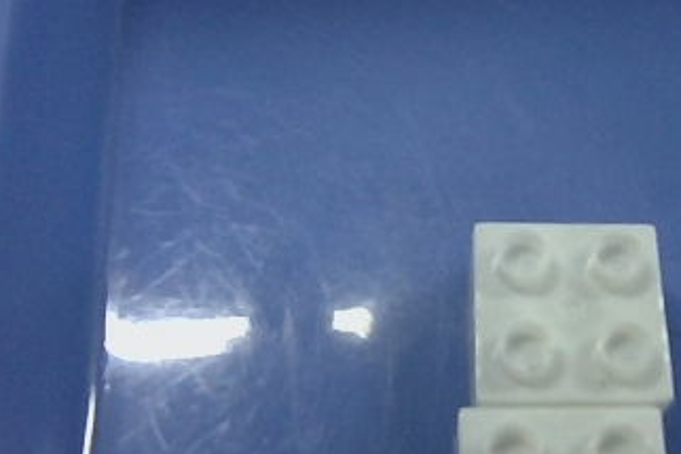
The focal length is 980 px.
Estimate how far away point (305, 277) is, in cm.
18.6
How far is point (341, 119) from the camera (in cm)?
20.3
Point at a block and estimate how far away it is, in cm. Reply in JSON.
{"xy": [567, 303], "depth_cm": 16.3}
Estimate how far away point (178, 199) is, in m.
0.19
